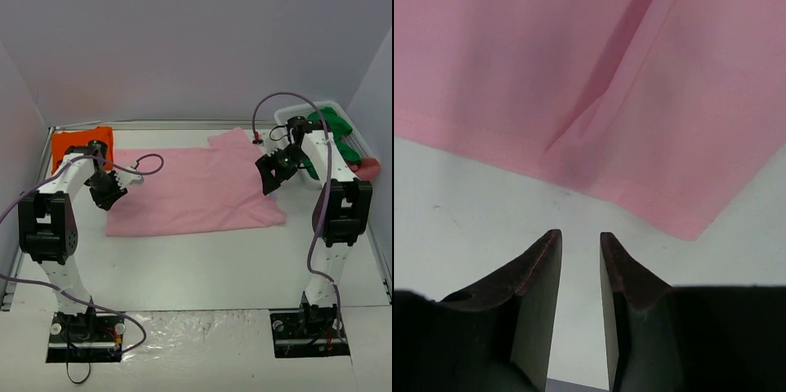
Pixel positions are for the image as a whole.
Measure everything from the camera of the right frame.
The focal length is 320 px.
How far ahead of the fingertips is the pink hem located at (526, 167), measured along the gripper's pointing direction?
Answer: The forward distance from the fingertips along the approach axis to the pink hem located at (526, 167) is 2.0 in.
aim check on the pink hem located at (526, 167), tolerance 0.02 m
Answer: no
